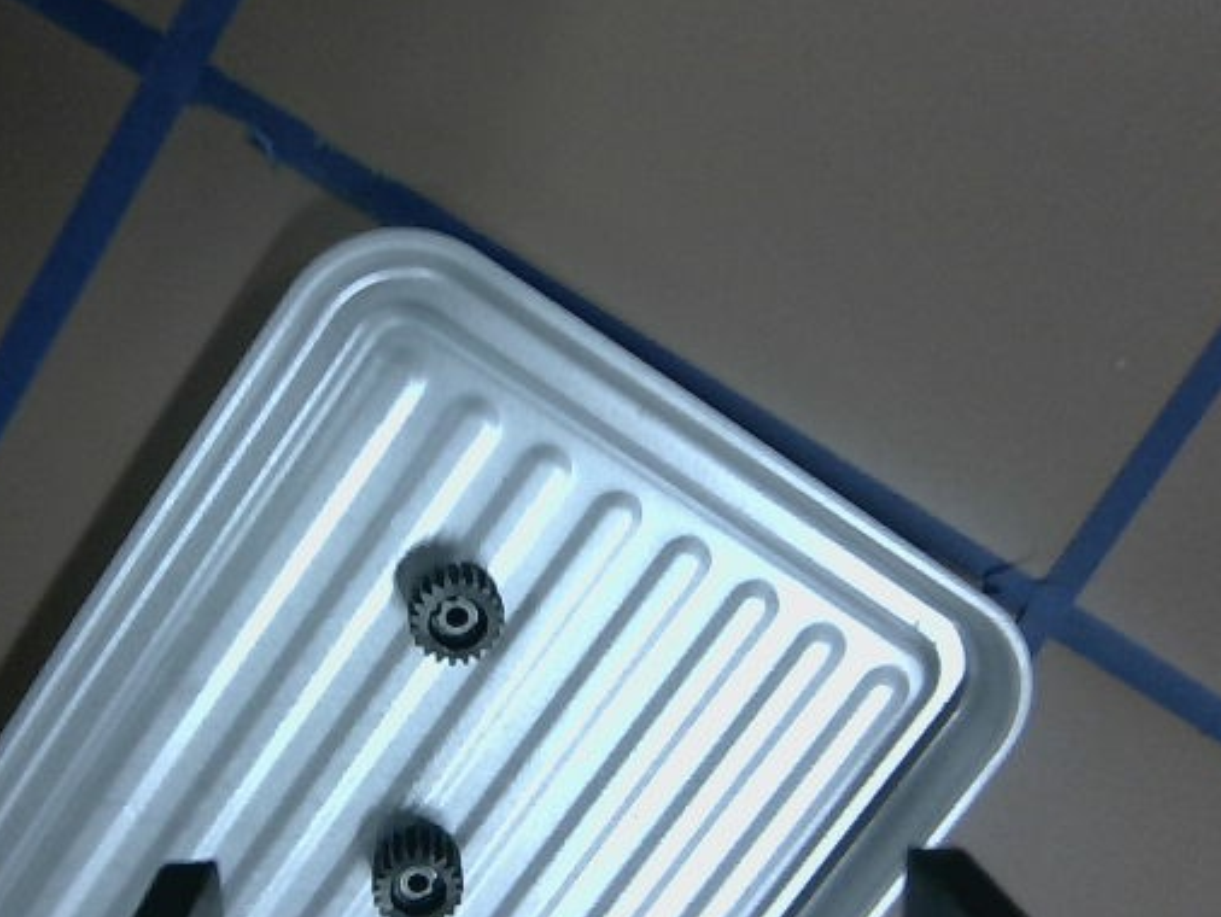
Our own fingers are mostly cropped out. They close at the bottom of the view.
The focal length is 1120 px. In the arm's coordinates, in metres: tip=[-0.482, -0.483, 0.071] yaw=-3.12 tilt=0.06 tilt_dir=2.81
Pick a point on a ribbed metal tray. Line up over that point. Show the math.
Ribbed metal tray: at (739, 696)
Going straight down, the gripper lands at: (500, 670)
Offset right in the picture ~ 0.057 m
Offset up in the picture ~ -0.009 m
Picture right, in the arm's axes = (cos(yaw), sin(yaw)) = (cos(-3.12), sin(-3.12)) = (-1.000, -0.022)
Picture up, in the arm's axes = (-sin(yaw), cos(yaw)) = (0.022, -1.000)
Move = offset right * picture right + offset up * picture up = 0.057 * (-1.000, -0.022) + (-0.009) * (0.022, -1.000) = (-0.057, 0.008) m
New position = tip + move = (-0.482, -0.483) + (-0.057, 0.008) = (-0.539, -0.475) m
Length of the move = sqrt((-0.057)**2 + 0.008**2) = 0.058 m
Lined up already (within 0.02 m)? 0.058 >= 0.02, so no
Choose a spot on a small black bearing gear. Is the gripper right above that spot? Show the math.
Small black bearing gear: at (454, 604)
Going straight down, the gripper lands at: (500, 670)
Offset right in the picture ~ -0.011 m
Offset up in the picture ~ 0.018 m
Picture right, in the arm's axes = (cos(yaw), sin(yaw)) = (cos(-3.12), sin(-3.12)) = (-1.000, -0.022)
Picture up, in the arm's axes = (-sin(yaw), cos(yaw)) = (0.022, -1.000)
Move = offset right * picture right + offset up * picture up = -0.011 * (-1.000, -0.022) + 0.018 * (0.022, -1.000) = (0.011, -0.018) m
New position = tip + move = (-0.482, -0.483) + (0.011, -0.018) = (-0.471, -0.501) m
Length of the move = sqrt(0.011**2 + (-0.018)**2) = 0.021 m
Lined up (within 0.02 m)? 0.021 >= 0.02, so no
